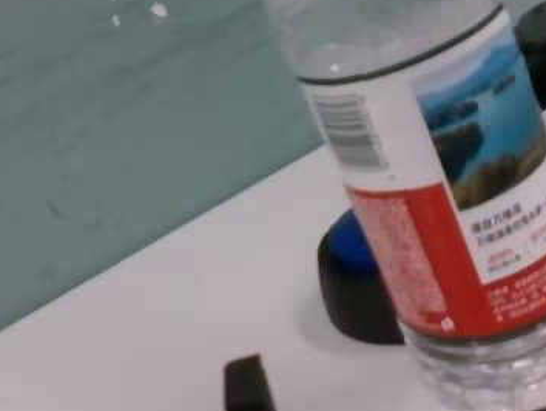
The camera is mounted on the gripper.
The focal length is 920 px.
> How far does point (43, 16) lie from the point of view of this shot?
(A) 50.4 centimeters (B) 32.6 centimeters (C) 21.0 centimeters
(A) 50.4 centimeters
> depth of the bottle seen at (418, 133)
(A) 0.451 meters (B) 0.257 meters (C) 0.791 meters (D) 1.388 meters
(B) 0.257 meters
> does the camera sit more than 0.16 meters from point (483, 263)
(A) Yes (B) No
(A) Yes
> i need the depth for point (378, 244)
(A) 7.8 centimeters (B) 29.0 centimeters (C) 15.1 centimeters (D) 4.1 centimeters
(B) 29.0 centimeters
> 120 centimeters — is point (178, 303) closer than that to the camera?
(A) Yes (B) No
(A) Yes
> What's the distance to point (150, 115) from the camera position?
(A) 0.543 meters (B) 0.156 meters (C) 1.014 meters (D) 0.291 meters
(A) 0.543 meters
